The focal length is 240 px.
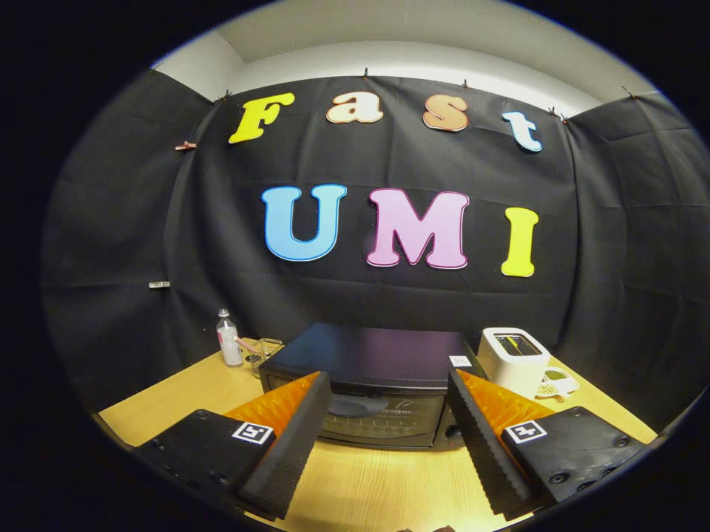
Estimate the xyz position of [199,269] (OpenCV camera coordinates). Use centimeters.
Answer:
(-66.2, 0.7, 87.1)

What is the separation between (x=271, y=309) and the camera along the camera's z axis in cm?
87.2

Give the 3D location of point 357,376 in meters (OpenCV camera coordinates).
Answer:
(-0.001, 0.167, 0.291)

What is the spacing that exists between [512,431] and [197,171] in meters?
1.31

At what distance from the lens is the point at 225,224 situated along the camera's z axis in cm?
86.1

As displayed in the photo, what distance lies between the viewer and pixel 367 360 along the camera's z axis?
343 millimetres

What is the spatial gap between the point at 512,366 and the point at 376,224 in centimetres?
66.8

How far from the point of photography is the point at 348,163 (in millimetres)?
847

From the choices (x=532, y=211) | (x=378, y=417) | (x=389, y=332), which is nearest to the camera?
(x=378, y=417)

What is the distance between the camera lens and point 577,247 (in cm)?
75.8

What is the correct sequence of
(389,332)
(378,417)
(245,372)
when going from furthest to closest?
(245,372), (389,332), (378,417)

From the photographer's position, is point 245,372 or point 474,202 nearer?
point 245,372

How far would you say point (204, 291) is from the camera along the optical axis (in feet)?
2.85

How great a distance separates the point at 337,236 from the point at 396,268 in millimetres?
246

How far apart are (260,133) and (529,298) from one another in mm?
1426

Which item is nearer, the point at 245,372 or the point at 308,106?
the point at 245,372

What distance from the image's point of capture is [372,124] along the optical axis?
0.83m

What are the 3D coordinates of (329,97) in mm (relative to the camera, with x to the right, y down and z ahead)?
(-153, -876, 839)

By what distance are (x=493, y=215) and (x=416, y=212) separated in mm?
309

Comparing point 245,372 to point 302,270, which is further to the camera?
point 302,270

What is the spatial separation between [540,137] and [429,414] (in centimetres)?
133.0

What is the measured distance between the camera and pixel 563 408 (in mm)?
281

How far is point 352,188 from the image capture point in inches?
33.42
